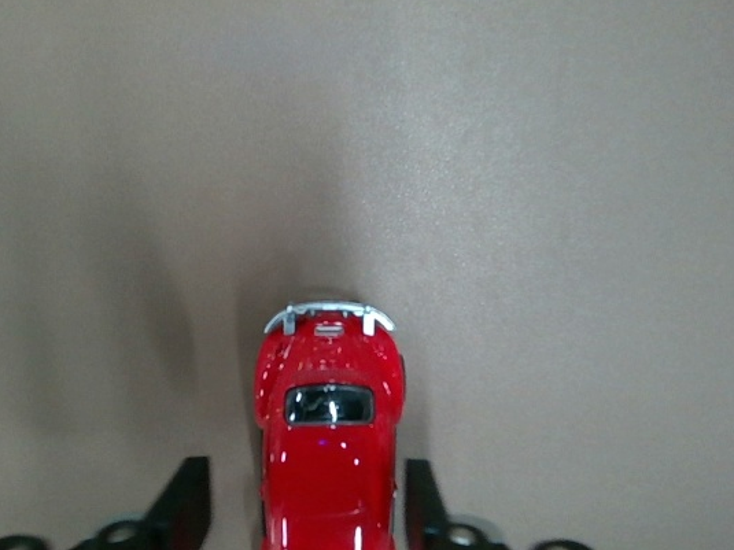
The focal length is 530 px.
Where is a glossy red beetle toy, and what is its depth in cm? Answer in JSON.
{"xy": [329, 375], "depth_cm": 14.2}
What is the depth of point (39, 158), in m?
0.16
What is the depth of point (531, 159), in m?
0.17
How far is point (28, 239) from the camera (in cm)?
16.5
